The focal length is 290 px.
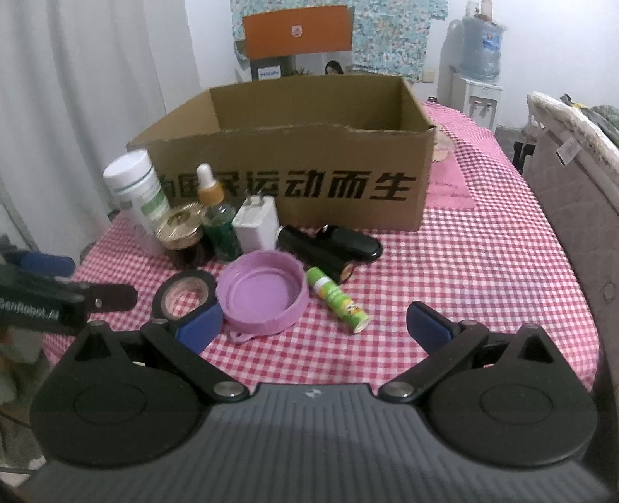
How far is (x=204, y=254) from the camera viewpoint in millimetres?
267

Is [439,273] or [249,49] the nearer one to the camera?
[439,273]

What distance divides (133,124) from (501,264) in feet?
5.160

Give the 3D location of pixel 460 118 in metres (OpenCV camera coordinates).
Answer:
(0.301, -0.250, 0.499)

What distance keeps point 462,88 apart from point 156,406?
1818 mm

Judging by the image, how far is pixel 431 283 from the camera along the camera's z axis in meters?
0.254

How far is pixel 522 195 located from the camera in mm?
322

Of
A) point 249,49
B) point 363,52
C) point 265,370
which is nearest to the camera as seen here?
point 265,370

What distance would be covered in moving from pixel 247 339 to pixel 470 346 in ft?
0.576

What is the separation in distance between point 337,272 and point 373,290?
0.129 feet

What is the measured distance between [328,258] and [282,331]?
0.236 feet

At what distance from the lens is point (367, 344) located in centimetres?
20.6

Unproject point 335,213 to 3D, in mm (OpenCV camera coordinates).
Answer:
(20, -25, 278)

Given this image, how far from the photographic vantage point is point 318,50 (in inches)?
39.64

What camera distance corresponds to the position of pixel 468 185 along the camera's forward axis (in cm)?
35.1

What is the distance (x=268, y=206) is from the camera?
253mm

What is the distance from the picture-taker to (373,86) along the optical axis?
39.7cm

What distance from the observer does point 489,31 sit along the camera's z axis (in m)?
1.021

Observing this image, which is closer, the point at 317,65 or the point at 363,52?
the point at 317,65

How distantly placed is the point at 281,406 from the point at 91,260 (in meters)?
0.389

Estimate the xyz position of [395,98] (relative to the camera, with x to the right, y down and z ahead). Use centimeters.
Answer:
(12.6, -22.0, 39.6)

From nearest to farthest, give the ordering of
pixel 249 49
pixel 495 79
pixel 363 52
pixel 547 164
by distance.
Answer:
pixel 547 164 → pixel 249 49 → pixel 495 79 → pixel 363 52

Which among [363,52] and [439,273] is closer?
[439,273]
